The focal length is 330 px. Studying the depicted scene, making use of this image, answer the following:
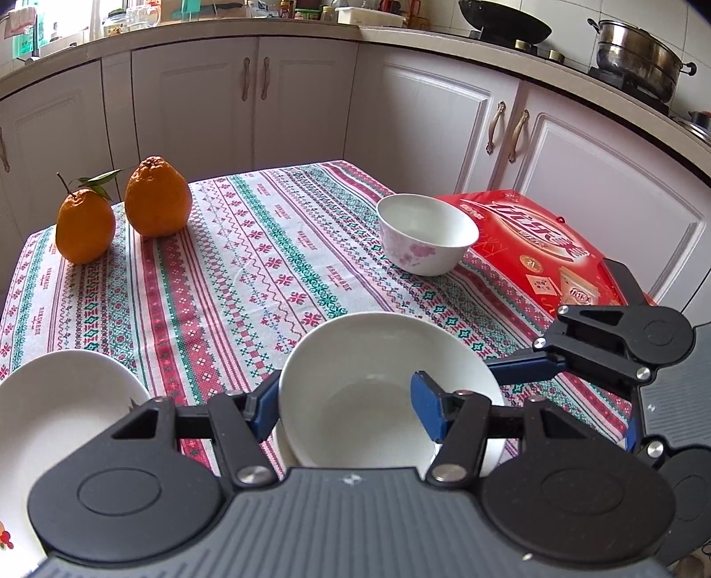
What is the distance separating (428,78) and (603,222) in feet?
1.987

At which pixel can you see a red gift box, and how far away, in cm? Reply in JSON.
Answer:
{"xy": [547, 248], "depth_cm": 46.7}

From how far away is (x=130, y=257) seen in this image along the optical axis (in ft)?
0.995

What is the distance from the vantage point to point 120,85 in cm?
58.0

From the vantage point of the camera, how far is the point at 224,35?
645mm

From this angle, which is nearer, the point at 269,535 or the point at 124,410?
the point at 269,535

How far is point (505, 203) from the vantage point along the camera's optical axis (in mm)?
560

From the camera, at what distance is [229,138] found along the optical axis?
90.9cm

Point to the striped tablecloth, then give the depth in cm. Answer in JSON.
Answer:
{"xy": [249, 275], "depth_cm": 31.0}

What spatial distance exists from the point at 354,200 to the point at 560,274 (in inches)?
12.64

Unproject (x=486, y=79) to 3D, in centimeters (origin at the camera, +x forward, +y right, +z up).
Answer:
(63.6, 33.2, 54.2)

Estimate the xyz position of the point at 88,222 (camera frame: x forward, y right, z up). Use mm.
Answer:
(258, -275, 79)

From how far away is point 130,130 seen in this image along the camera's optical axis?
686 millimetres

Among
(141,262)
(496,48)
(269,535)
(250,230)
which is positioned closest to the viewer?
(269,535)

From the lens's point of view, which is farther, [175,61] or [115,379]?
[175,61]

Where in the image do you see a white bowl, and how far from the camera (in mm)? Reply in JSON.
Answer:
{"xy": [378, 383], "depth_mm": 179}

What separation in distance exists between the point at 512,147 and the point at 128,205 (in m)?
0.786

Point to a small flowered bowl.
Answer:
(427,235)

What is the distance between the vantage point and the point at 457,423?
0.085m

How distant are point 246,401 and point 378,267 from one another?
254mm

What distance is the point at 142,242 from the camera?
0.325 metres
